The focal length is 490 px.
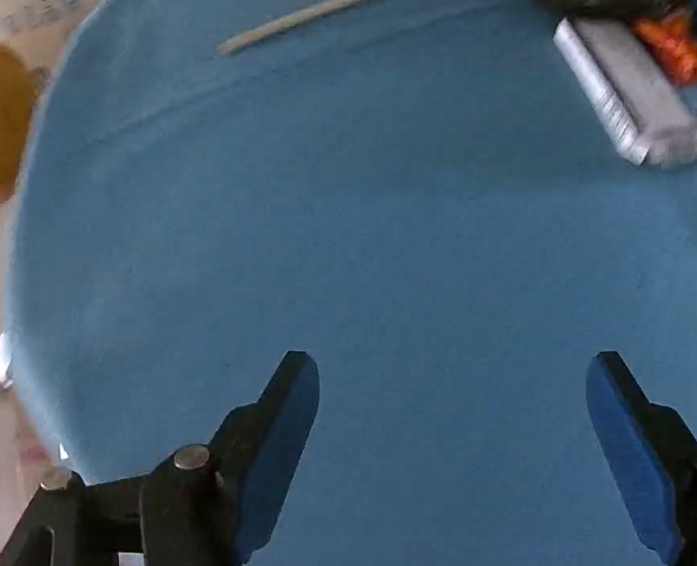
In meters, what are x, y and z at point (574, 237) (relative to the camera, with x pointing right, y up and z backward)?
(0.110, 0.022, -0.222)

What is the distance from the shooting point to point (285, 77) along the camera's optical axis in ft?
0.935

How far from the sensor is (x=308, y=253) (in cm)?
23.6

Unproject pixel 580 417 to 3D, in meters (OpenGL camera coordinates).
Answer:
(0.098, -0.061, -0.190)

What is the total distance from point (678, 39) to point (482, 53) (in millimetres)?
139

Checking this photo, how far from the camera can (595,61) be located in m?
0.248

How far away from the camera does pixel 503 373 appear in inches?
8.00

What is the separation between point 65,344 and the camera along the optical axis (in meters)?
0.231

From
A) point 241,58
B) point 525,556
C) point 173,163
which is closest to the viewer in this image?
point 525,556

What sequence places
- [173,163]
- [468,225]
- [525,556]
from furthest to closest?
[173,163] > [468,225] > [525,556]

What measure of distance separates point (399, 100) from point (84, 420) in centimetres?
24.5

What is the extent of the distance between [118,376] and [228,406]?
2.42 inches

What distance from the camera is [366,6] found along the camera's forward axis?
0.307 metres

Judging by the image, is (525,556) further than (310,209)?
No

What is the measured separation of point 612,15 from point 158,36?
1.086 ft

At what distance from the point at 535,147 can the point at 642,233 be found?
0.075 m

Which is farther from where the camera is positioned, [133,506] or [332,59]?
[332,59]

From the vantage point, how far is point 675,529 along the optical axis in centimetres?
5.6

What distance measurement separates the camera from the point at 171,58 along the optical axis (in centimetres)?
30.8

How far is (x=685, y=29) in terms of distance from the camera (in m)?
0.242

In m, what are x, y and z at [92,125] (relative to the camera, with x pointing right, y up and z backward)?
(-0.180, 0.098, -0.290)

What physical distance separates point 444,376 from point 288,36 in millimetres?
242

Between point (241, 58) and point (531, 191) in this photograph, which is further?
point (241, 58)
